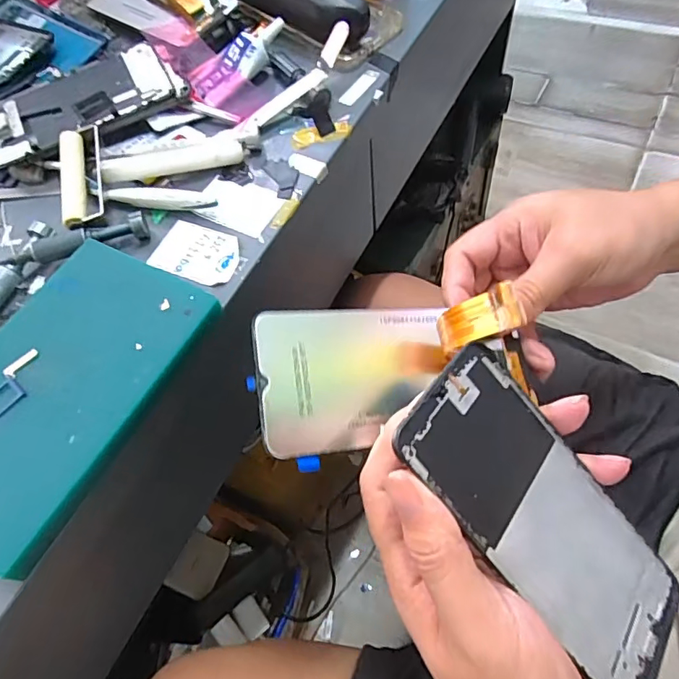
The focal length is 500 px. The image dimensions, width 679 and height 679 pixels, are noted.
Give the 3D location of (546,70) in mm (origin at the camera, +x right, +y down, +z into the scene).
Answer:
(616, -806, 1479)

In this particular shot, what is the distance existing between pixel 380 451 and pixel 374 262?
0.597 metres

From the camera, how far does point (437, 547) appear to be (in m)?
0.202

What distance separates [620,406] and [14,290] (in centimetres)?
48.2

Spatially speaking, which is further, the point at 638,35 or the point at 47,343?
the point at 638,35

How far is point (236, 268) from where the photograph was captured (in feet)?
1.034

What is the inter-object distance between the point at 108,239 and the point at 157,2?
276mm

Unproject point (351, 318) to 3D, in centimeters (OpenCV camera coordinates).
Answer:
(0.6, -1.2, 27.2)

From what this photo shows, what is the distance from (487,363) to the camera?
242 mm

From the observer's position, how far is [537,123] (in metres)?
1.377

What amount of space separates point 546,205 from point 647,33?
1691mm

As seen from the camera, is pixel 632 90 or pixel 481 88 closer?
pixel 481 88

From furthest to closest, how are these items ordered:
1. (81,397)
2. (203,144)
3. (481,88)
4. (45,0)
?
(481,88) > (45,0) > (203,144) > (81,397)

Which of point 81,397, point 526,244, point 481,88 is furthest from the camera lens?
point 481,88

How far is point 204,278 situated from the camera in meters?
0.315

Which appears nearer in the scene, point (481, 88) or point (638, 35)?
point (481, 88)

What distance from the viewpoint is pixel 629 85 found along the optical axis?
1407mm

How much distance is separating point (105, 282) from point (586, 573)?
293mm

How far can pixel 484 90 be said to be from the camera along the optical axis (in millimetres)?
880

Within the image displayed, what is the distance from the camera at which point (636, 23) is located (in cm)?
154.4

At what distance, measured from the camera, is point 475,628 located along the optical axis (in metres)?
0.196

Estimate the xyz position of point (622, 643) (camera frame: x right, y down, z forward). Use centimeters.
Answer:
(12.5, 13.4, 23.7)

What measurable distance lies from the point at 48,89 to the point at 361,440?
362 mm
